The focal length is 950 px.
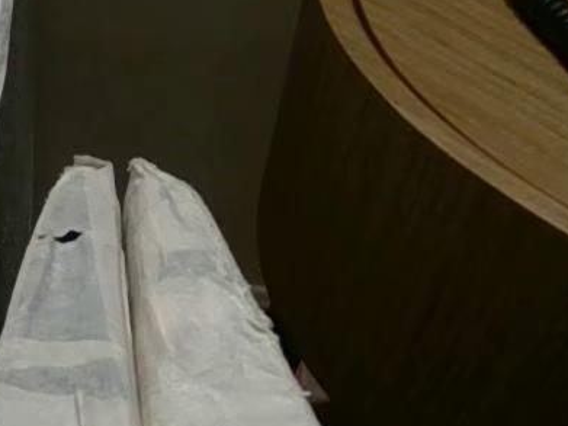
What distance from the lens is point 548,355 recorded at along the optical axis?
34.9 centimetres

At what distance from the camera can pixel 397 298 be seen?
14.98 inches

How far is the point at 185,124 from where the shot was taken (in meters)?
0.823

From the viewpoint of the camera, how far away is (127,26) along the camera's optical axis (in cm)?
74.8

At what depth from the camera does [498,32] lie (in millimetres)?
412

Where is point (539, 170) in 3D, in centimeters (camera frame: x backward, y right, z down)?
(-34.8, 8.1, -1.4)

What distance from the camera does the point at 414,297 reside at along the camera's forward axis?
0.374 m

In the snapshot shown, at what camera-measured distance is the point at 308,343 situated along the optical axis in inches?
17.03

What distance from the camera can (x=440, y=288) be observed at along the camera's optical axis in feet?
1.192

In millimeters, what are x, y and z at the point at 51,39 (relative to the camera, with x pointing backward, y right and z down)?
(-745, -186, -140)

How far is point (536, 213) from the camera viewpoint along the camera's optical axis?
331mm
